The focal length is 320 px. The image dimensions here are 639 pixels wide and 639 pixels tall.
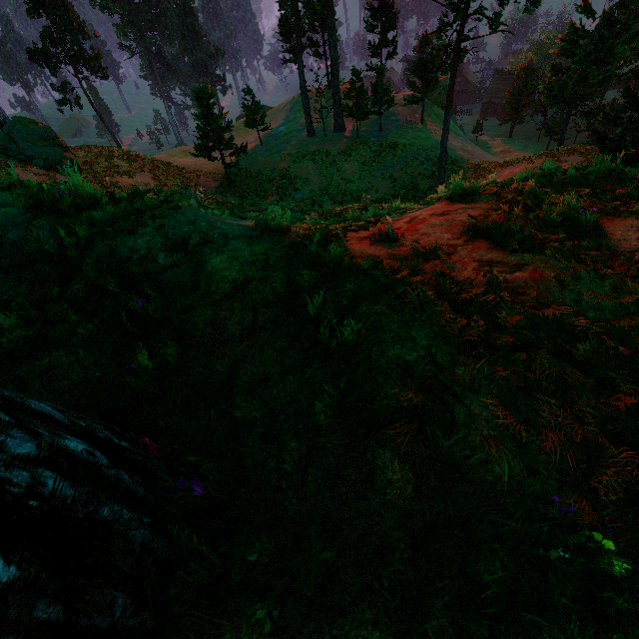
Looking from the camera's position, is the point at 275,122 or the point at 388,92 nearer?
the point at 388,92

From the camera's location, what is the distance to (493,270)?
3402 millimetres

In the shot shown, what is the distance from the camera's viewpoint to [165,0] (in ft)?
238

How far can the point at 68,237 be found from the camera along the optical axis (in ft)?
12.4

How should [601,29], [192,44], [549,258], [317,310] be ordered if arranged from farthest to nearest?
1. [192,44]
2. [601,29]
3. [549,258]
4. [317,310]

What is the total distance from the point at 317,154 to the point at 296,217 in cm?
2288

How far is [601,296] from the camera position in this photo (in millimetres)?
3033

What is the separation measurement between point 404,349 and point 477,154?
42.5m

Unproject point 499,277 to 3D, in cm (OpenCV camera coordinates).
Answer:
(185, -43, 327)

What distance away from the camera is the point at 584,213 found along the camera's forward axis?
4.51m

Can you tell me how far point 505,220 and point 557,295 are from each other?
1428mm

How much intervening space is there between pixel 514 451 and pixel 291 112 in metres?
59.4

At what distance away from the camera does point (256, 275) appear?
3.43 metres

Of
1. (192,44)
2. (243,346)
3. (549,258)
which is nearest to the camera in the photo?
(243,346)

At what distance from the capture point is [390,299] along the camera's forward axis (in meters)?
3.05

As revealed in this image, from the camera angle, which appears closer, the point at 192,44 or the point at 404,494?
the point at 404,494

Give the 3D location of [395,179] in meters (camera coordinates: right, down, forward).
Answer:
(7.29, -13.38, 30.48)

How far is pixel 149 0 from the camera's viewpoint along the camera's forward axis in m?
67.1

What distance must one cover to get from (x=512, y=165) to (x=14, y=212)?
33.1 meters

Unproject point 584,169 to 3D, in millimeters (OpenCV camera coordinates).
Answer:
(6527, -3700, 7867)

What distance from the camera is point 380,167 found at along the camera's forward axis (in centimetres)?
3170

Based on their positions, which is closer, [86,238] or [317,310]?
[317,310]

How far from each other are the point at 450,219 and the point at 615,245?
6.86ft
